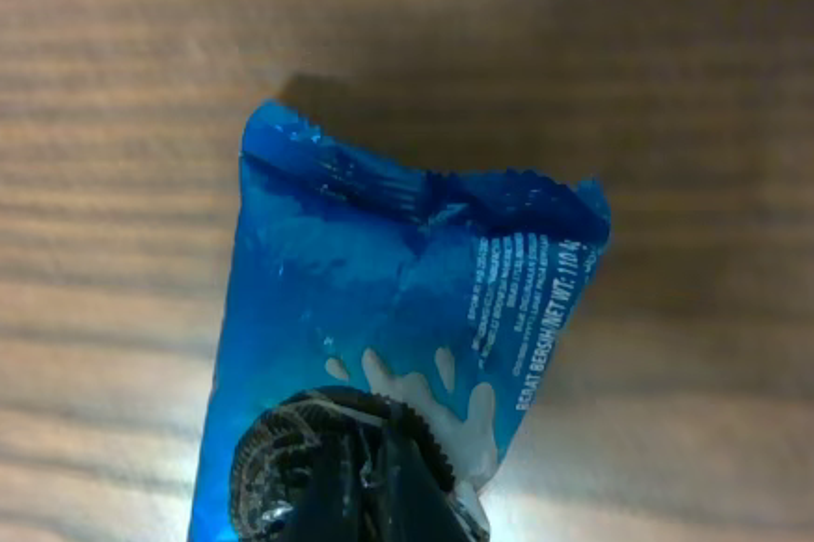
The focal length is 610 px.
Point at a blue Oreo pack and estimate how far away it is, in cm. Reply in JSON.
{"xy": [414, 272], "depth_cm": 9.2}
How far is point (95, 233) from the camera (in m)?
0.124
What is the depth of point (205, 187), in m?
0.120
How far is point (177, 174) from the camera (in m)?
0.120
